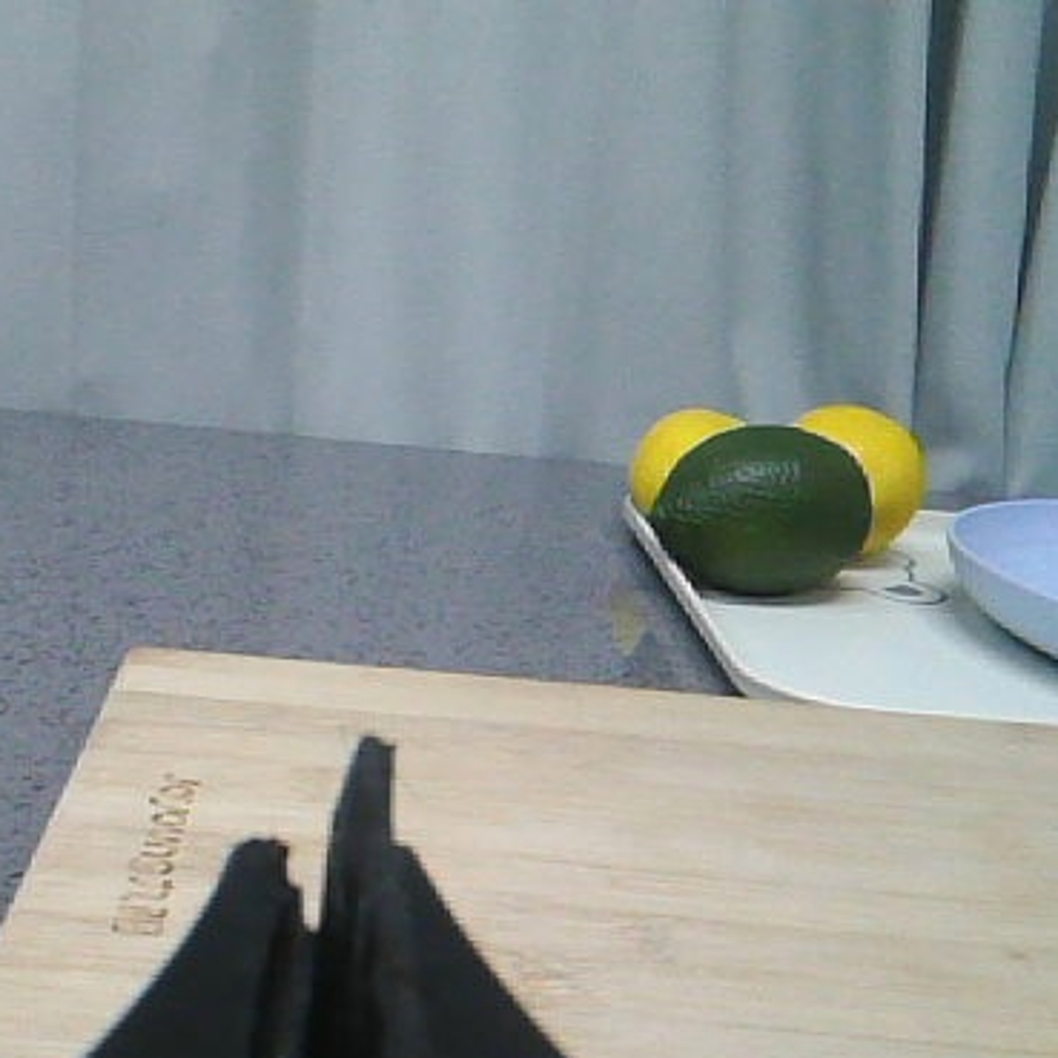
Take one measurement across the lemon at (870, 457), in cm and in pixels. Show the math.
Actual size ≈ 5.9 cm
Opposite edges: (844, 406), (905, 526)
Apparent size = √((905 − 844)² + (526 − 406)²) = 135 px
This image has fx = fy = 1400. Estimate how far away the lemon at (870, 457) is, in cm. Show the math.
Depth = focal length × actual size ÷ apparent size = 1400 × 5.9 ÷ 135 = 61.2 cm
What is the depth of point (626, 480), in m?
0.747
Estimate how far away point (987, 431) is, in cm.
77.4
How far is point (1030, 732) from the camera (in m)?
0.411
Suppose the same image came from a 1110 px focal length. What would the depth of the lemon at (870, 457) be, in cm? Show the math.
Depth = focal length × actual size ÷ apparent size = 1110 × 5.9 ÷ 135 = 48.5 cm
